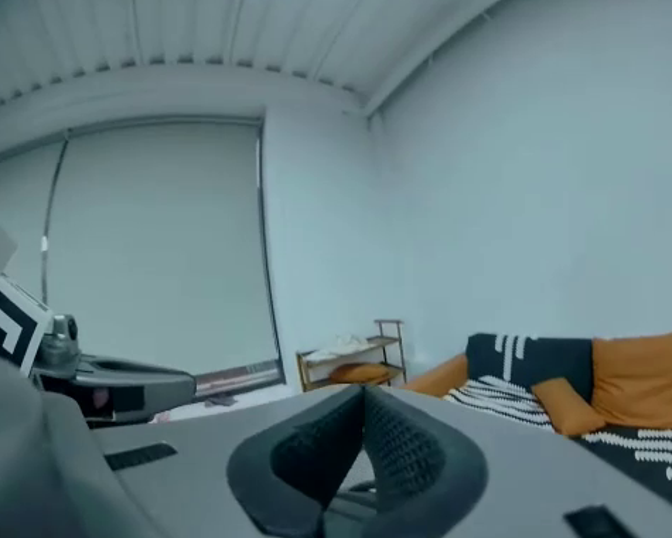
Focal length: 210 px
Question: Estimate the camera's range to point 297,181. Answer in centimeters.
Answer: I'd say 177.0 cm.

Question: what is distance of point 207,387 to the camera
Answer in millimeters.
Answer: I'd say 1512 mm.

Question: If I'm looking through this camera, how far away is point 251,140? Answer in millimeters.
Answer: The depth is 1860 mm.

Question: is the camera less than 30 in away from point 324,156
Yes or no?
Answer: No

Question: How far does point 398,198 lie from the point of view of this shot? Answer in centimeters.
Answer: 199.4 cm, roughly.

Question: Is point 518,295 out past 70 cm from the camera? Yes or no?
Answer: Yes

